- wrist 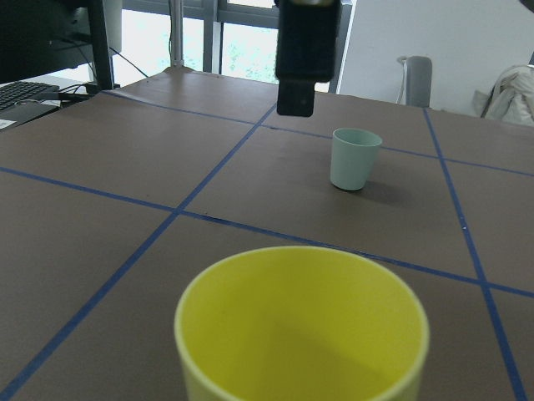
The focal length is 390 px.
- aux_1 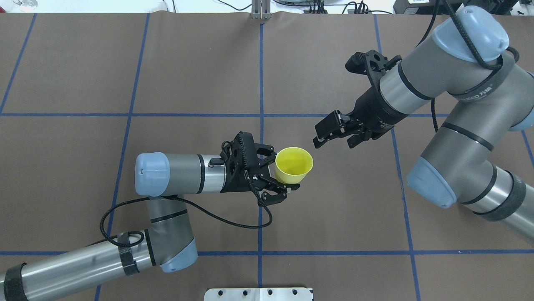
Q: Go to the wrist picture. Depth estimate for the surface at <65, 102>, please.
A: 1.035 m
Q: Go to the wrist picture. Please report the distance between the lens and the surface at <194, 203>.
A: 0.557 m
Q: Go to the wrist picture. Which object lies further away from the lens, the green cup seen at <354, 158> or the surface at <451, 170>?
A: the surface at <451, 170>
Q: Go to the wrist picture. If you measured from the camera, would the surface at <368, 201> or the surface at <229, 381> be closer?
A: the surface at <229, 381>
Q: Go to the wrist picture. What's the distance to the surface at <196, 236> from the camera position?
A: 0.489 m
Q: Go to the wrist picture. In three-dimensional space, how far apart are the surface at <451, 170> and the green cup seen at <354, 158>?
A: 0.272 m
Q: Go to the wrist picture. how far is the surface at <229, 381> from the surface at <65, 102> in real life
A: 1.078 m
